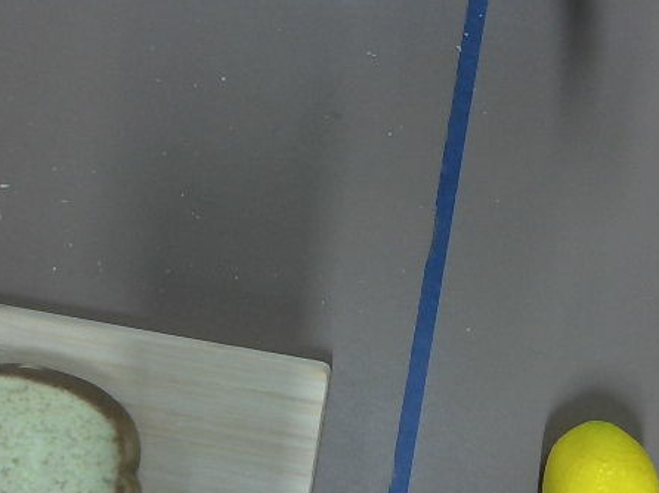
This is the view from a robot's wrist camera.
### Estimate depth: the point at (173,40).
~0.36 m

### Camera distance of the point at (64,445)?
~0.35 m

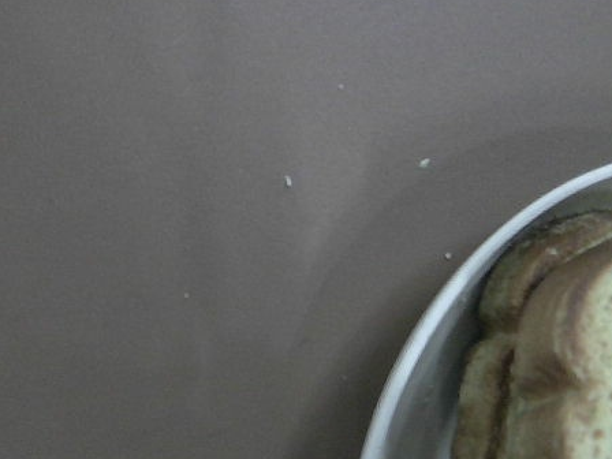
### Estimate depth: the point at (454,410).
~0.18 m

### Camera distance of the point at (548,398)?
~0.14 m

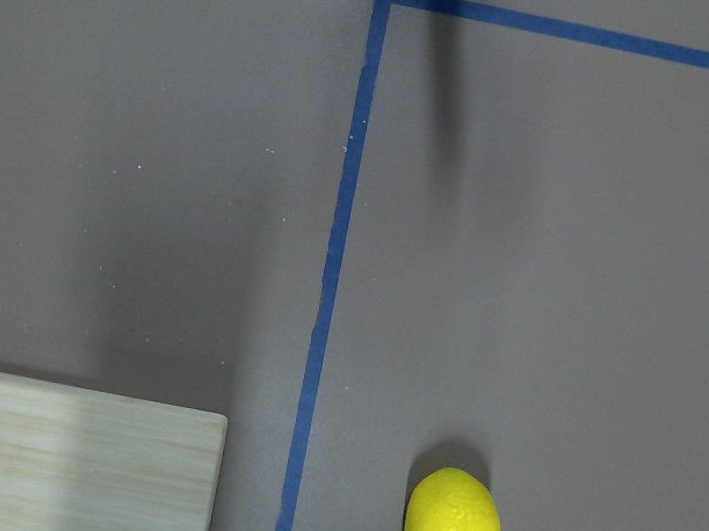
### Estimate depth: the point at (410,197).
~0.33 m

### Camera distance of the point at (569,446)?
~0.33 m

